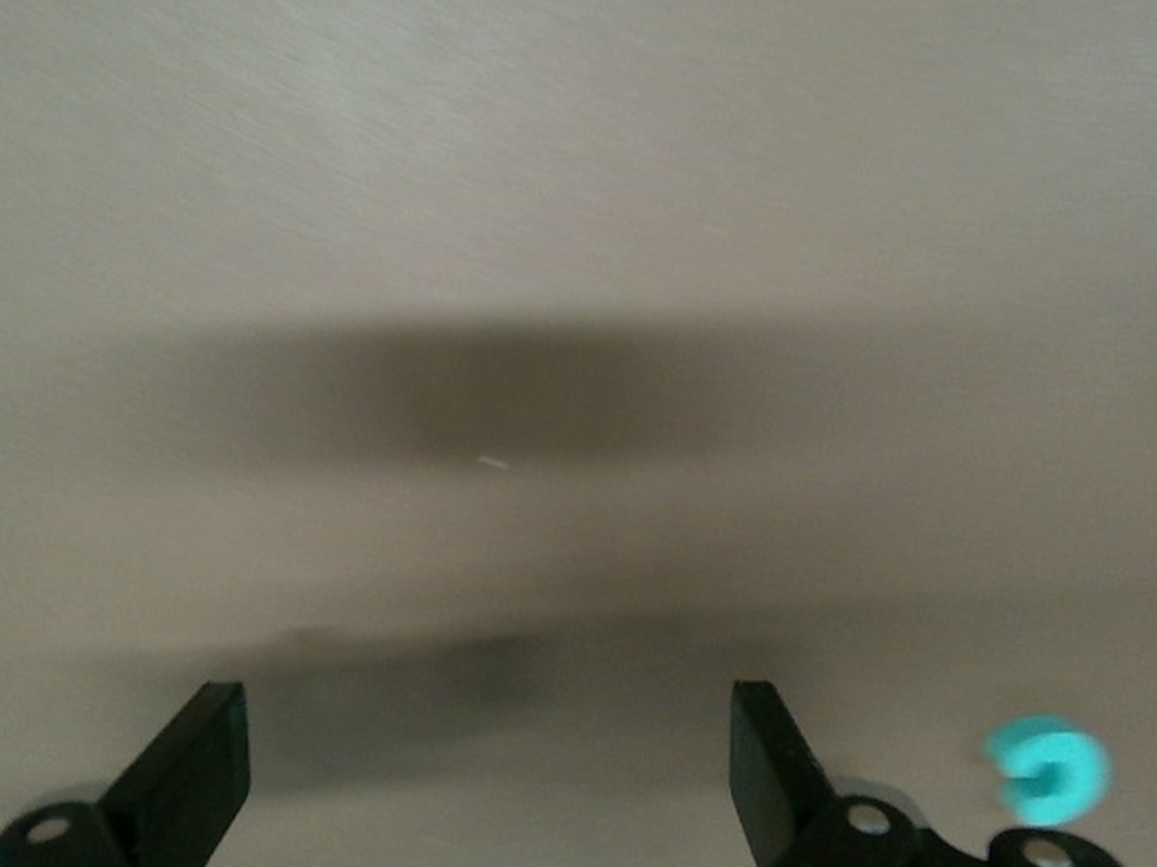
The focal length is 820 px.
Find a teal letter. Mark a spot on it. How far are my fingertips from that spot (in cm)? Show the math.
Where the fingertips would meet: at (491, 699), depth ≈ 16.4 cm
Teal letter: at (1045, 772), depth ≈ 19.5 cm
Ahead = object depth - fingertip depth = 19.5 - 16.4 = 3.1 cm
Right of the fingertips ≈ 13.1 cm
Down from the fingertips ≈ 3.0 cm
Total distance = sqrt(ahead^2 + right^2 + down^2) = sqrt(3.1^2 + 13.1^2 + 3.0^2) = 13.8 cm
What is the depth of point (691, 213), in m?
0.17
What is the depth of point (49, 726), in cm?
17.6
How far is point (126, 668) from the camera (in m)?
0.17
